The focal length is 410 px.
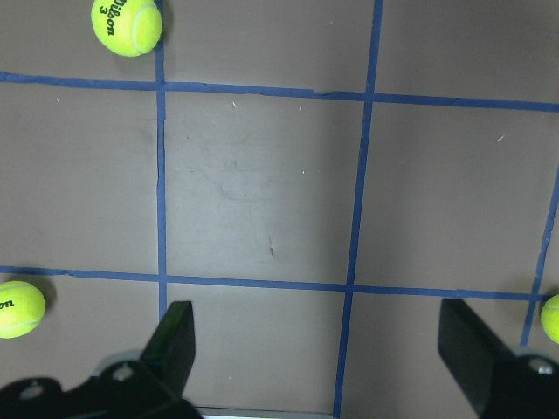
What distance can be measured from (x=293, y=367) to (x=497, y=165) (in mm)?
365

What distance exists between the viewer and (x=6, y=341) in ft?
1.785

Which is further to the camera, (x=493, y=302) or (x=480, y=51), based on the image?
(x=493, y=302)

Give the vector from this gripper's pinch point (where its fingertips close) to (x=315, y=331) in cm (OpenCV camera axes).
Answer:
(2.7, 12.4, 38.0)

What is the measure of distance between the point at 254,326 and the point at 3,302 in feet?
0.977

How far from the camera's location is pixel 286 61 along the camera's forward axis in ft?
1.512

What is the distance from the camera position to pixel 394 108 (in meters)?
0.473

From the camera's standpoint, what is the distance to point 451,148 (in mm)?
483

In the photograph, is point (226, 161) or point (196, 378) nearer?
point (226, 161)

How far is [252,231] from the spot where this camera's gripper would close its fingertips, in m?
0.353

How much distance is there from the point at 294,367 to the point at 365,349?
9.8cm

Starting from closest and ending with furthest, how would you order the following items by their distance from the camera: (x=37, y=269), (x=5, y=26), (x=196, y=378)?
1. (x=5, y=26)
2. (x=37, y=269)
3. (x=196, y=378)

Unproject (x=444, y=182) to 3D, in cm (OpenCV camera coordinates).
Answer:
(19.0, -3.1, 49.2)

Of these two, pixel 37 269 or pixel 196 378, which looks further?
pixel 196 378

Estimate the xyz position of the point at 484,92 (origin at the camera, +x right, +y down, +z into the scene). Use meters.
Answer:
(0.227, -0.132, 0.469)

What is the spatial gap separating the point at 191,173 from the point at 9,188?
22.4cm

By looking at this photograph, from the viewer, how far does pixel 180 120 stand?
476 mm

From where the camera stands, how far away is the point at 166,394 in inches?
3.40

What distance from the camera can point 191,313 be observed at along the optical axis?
0.463ft

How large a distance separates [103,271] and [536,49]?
58.0cm

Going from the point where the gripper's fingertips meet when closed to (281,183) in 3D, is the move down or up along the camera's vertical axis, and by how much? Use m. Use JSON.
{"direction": "up", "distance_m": 0.068}

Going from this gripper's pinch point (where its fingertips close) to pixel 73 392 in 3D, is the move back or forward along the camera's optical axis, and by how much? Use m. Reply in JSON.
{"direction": "back", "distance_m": 0.059}

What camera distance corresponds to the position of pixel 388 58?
0.460 m

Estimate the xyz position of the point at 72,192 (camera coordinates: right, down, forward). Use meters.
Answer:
(-0.261, -0.019, 0.496)

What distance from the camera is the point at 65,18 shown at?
0.450 meters

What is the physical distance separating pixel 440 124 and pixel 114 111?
1.244 feet

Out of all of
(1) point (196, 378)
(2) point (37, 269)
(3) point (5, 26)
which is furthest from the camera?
(1) point (196, 378)
